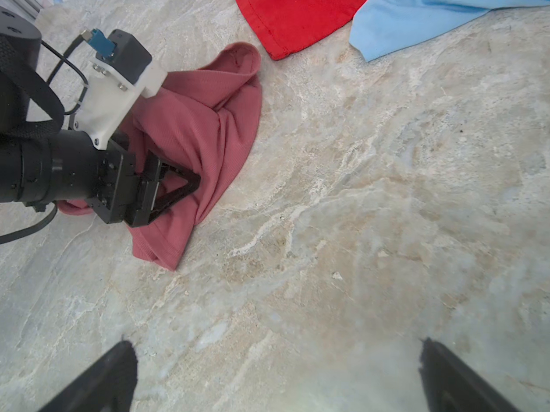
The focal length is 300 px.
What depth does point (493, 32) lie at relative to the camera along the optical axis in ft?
0.912

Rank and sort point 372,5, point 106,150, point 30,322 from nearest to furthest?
point 106,150
point 372,5
point 30,322

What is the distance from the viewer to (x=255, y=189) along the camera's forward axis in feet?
1.046

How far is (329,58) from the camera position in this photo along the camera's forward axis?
34.2 centimetres

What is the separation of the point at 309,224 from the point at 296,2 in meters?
0.287

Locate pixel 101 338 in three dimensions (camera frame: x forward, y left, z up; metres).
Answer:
(0.328, 0.184, -0.131)

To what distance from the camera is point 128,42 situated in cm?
23.7

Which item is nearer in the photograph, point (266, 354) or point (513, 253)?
point (513, 253)

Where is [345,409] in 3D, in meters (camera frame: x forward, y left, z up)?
(0.228, -0.053, -0.142)

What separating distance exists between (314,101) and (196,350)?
0.268m

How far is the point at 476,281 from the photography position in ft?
0.728

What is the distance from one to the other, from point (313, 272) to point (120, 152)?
19.2 cm

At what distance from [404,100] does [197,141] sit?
21.8 cm

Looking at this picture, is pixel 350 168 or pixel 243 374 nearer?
pixel 243 374

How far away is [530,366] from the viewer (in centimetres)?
19.7

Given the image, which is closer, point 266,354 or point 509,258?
point 509,258

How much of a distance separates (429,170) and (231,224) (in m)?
0.198

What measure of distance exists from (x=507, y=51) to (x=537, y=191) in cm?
13.4

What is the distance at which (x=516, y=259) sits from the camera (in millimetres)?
217

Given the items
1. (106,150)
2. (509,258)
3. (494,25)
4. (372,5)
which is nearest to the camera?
(509,258)

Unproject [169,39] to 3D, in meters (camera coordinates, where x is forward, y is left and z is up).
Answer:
(0.470, 0.171, 0.254)

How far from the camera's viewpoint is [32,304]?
382 mm

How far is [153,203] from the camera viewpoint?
0.935 ft
